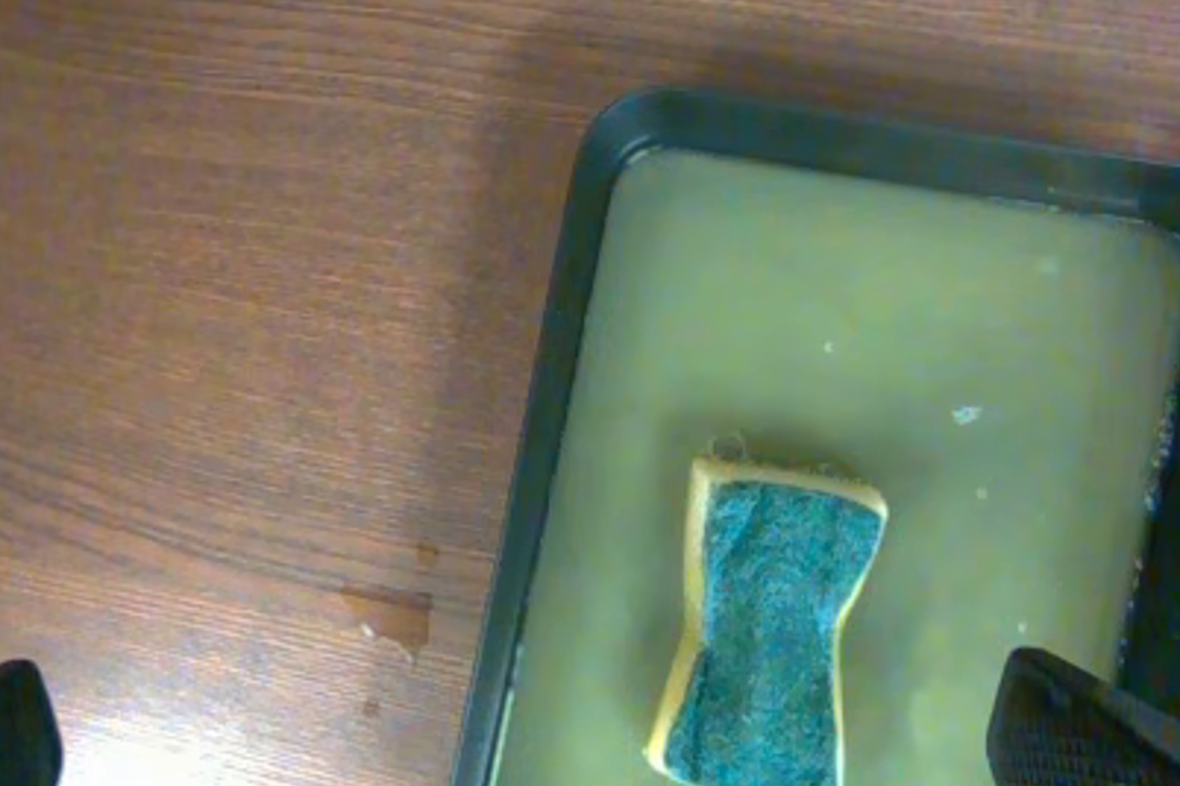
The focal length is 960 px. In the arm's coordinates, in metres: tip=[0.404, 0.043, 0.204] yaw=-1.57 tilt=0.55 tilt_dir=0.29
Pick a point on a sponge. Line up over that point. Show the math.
Sponge: pixel (770, 634)
Spot straight below the gripper: (641, 522)
Gap right in the picture: about 0.038 m
Gap up in the picture: about -0.028 m
Picture right, in the arm's axes = (cos(yaw), sin(yaw)) = (cos(-1.57), sin(-1.57)) = (0.001, -1.000)
Picture up, in the arm's axes = (-sin(yaw), cos(yaw)) = (1.000, 0.001)
Move = gap right * picture right + gap up * picture up = 0.038 * (0.001, -1.000) + (-0.028) * (1.000, 0.001) = (-0.028, -0.038) m
Goal = tip + move = (0.404, 0.043) + (-0.028, -0.038) = (0.376, 0.005) m
Distance to move = sqrt((-0.028)^2 + (-0.038)^2) = 0.047 m
Lined up before the move (within 0.02 m)? 0.047 >= 0.02, so no
